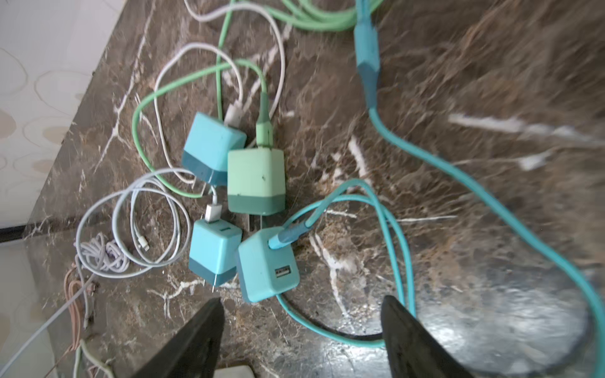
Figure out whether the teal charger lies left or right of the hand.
left

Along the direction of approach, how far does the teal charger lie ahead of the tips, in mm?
38 mm

